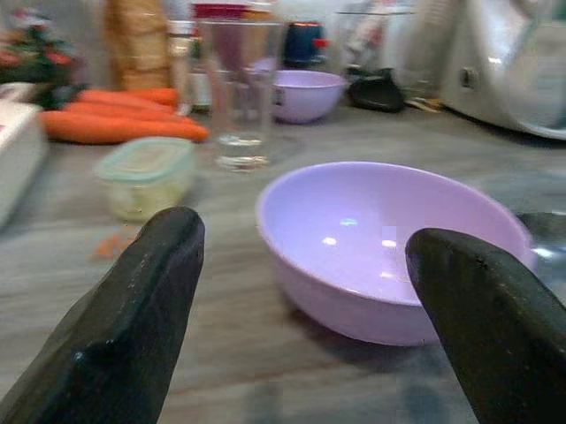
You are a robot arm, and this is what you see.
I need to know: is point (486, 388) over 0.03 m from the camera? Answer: yes
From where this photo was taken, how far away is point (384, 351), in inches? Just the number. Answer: 7.7
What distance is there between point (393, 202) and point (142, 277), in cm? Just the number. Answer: 21.7
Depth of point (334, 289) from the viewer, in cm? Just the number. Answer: 15.5
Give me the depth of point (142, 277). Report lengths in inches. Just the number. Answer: 2.6
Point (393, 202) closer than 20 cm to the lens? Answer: no
